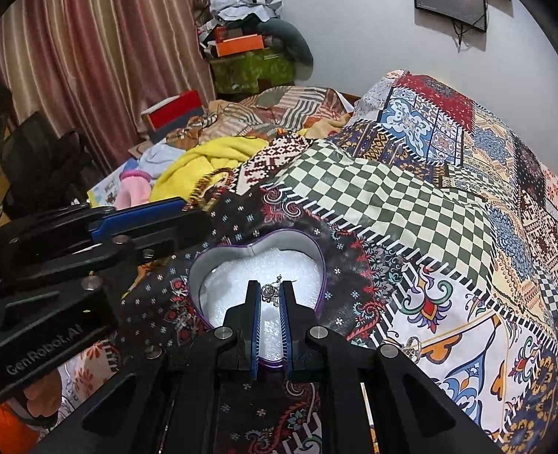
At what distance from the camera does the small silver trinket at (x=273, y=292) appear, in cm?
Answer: Around 15.1 centimetres
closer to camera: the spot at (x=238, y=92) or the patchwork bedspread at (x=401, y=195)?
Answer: The patchwork bedspread at (x=401, y=195)
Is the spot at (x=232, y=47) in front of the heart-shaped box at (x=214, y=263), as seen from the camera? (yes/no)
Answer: No
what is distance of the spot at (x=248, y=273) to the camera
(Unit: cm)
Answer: Around 16.5 centimetres
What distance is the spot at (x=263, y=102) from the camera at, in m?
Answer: Around 0.894 metres
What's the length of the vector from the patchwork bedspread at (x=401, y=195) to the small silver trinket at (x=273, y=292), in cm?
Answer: Around 17.1 centimetres
